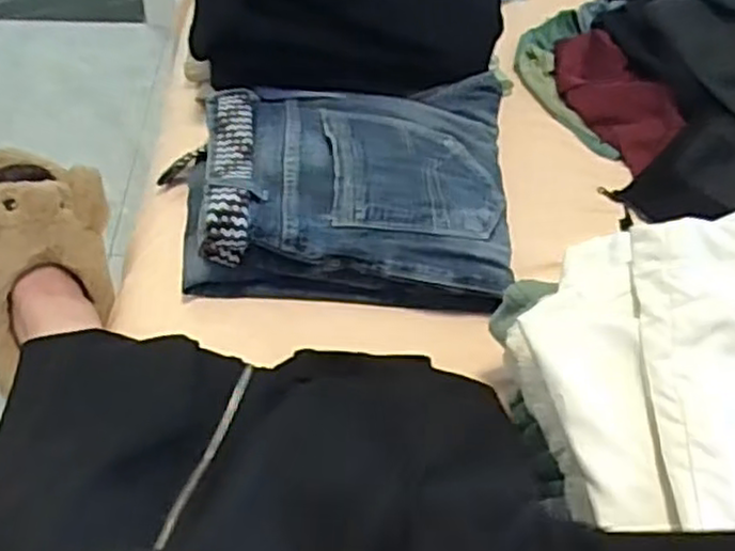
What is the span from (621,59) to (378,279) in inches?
17.75

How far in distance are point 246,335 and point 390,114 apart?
30.0 cm

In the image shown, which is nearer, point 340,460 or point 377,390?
point 340,460

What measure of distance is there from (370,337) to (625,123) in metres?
0.425

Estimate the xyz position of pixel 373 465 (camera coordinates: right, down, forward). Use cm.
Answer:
(0.3, 11.4, 45.5)

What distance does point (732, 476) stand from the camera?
1.413 feet

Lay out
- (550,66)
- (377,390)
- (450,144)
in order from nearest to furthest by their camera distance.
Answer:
(377,390), (450,144), (550,66)

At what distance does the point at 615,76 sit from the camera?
898 millimetres

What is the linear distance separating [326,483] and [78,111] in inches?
63.89

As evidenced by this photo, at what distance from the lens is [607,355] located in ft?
1.585

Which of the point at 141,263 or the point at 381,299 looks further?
the point at 141,263

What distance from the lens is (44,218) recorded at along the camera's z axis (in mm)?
716

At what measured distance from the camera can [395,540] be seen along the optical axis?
41.7 centimetres

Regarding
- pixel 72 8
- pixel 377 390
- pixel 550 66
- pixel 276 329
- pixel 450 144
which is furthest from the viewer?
pixel 72 8

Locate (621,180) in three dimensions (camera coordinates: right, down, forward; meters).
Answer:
(0.283, -0.106, 0.846)

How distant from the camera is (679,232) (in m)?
0.492

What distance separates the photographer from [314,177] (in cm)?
71.5

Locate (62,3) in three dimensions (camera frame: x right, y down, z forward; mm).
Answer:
(-819, -730, 2019)

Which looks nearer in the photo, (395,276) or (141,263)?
(395,276)

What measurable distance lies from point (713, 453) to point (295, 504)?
9.53 inches

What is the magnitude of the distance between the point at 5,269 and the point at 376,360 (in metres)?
0.363

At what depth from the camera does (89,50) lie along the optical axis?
1.859 meters

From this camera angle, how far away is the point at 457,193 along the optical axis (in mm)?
737
